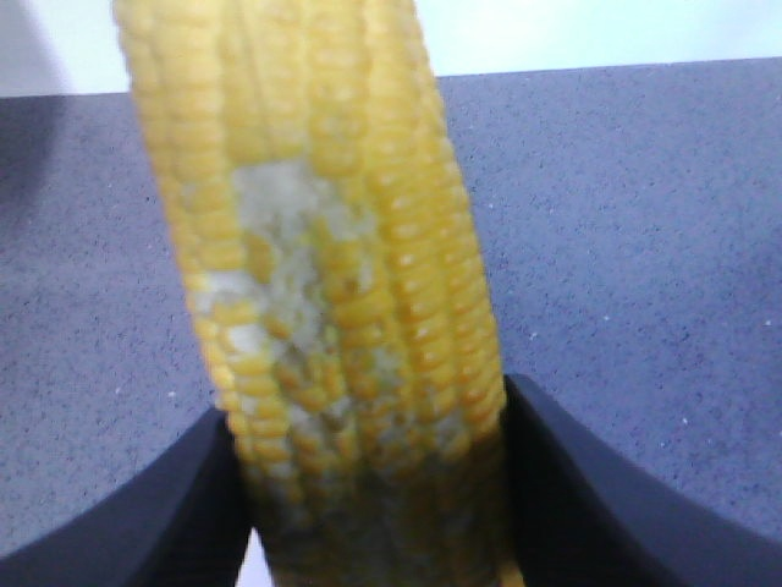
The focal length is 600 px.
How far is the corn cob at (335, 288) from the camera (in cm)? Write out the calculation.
Real size ≈ 4.6 cm
Edges: (193, 325), (480, 251)
Size in the image = √((480 − 193)² + (325 − 251)²) = 296 px
Distance = focal length × real size ÷ size in the image = 600 × 4.6 ÷ 296 = 9.3 cm
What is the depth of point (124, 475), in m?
0.401
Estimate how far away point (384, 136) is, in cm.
8.7
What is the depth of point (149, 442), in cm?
41.1
